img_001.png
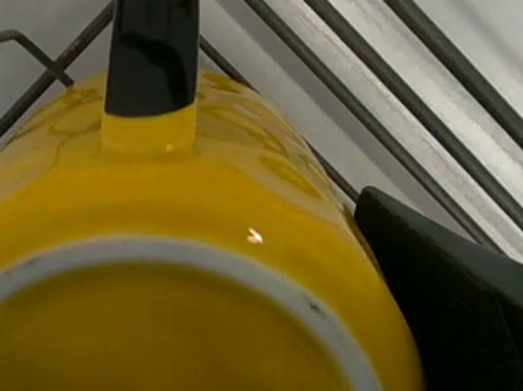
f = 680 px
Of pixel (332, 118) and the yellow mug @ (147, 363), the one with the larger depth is pixel (332, 118).
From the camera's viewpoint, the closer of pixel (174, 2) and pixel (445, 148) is pixel (174, 2).
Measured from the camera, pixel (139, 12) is 10 centimeters away.
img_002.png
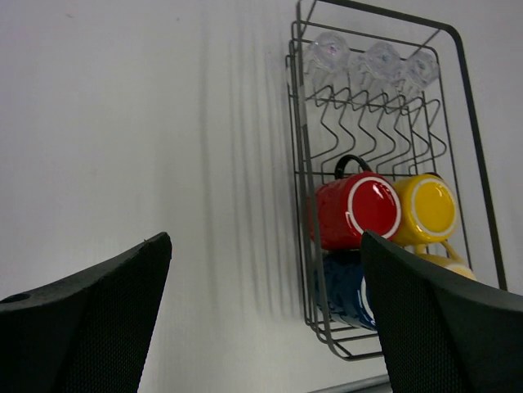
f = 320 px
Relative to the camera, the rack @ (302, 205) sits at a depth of 43 centimeters.
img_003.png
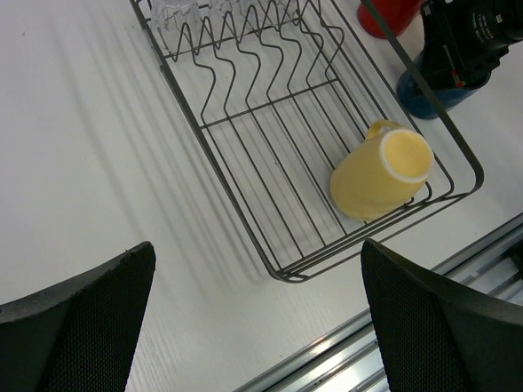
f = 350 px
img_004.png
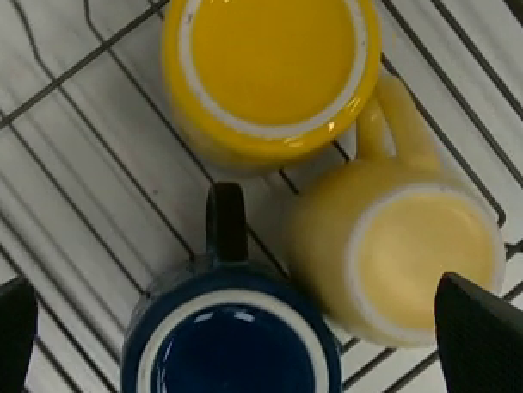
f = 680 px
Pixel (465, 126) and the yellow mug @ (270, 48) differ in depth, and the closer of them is the yellow mug @ (270, 48).
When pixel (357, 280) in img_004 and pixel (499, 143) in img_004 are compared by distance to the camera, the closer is pixel (357, 280) in img_004.
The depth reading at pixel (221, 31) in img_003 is 48 centimeters.
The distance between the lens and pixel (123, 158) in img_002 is 37 centimeters.
